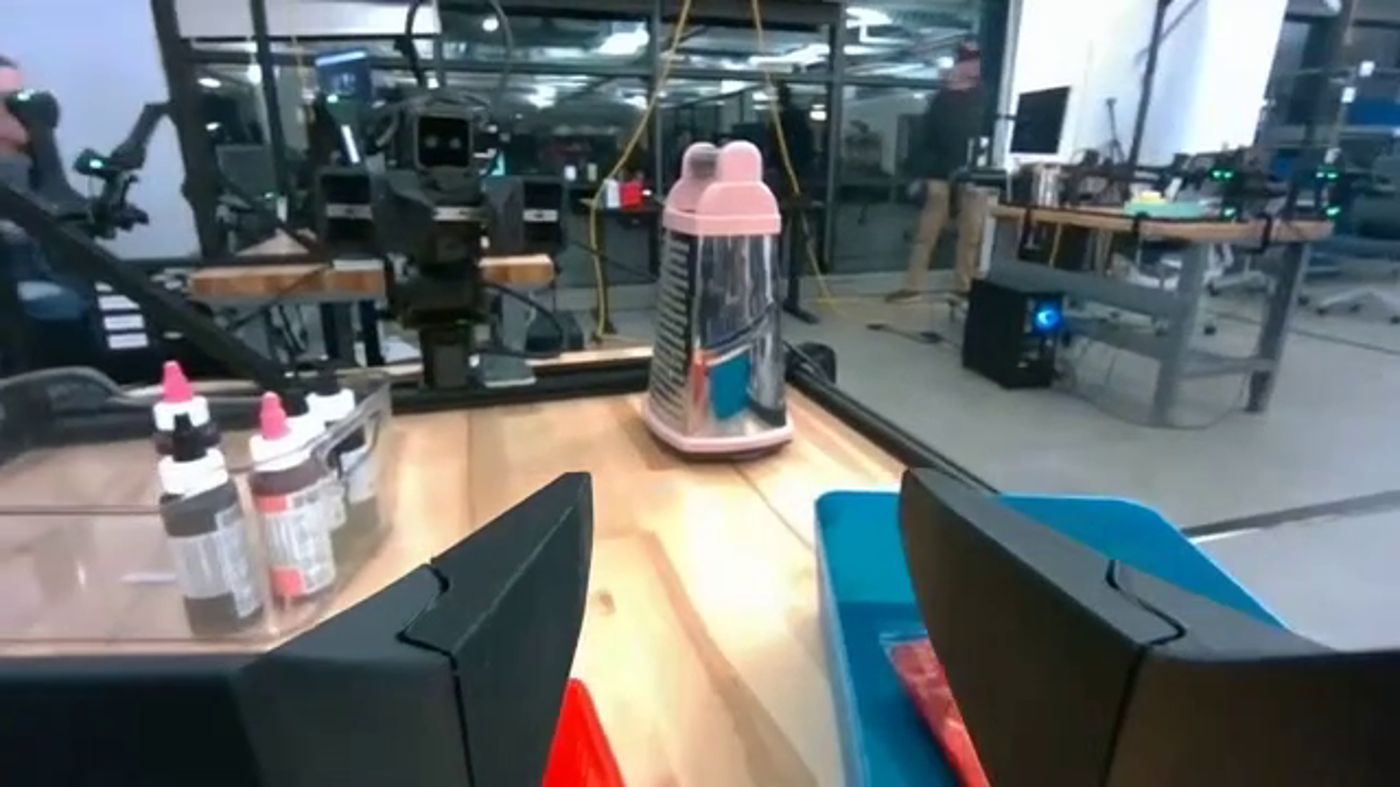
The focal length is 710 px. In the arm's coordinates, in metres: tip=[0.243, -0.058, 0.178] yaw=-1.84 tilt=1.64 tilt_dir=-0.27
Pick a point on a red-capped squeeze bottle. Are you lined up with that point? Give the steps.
Red-capped squeeze bottle: at (178, 403)
Spot straight below the gripper: below the picture
Offset right in the picture ≈ -0.298 m
Offset up in the picture ≈ 0.266 m
Picture right, in the arm's axes = (cos(yaw), sin(yaw)) = (cos(-1.84), sin(-1.84)) = (-0.266, -0.964)
Picture up, in the arm's axes = (-sin(yaw), cos(yaw)) = (0.964, -0.266)
Move = offset right × picture right + offset up × picture up = -0.298 × (-0.266, -0.964) + 0.266 × (0.964, -0.266) = (0.336, 0.217) m
Target = tip + move = (0.243, -0.058) + (0.336, 0.217) = (0.579, 0.159) m
Length of the move = √(0.336² + 0.217²) = 0.400 m
Lined up (within 0.02 m)? 0.400 ≥ 0.02, so no
